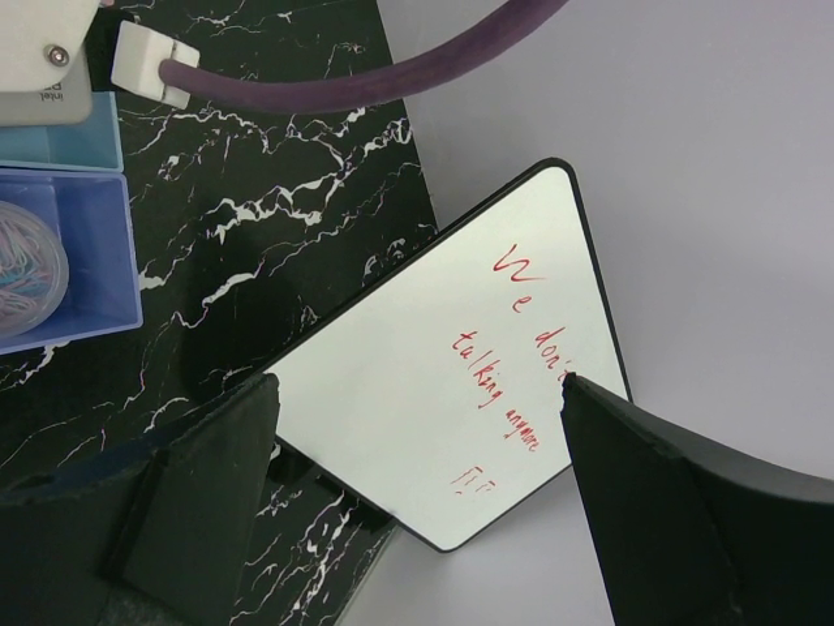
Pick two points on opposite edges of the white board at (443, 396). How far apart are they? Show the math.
True size ≈ 29.1 cm
Opposite edges: (338, 478), (599, 278)
Apparent size = √((599 − 338)² + (478 − 278)²) = 329 px
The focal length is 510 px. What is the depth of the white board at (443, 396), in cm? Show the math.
Depth = focal length × true size ÷ apparent size = 510 × 29.1 ÷ 329 = 45.1 cm
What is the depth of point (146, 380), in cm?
32.9
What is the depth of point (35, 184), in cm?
25.5
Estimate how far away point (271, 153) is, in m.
0.402
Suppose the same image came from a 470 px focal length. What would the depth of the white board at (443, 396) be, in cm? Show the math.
Depth = focal length × true size ÷ apparent size = 470 × 29.1 ÷ 329 = 41.6 cm
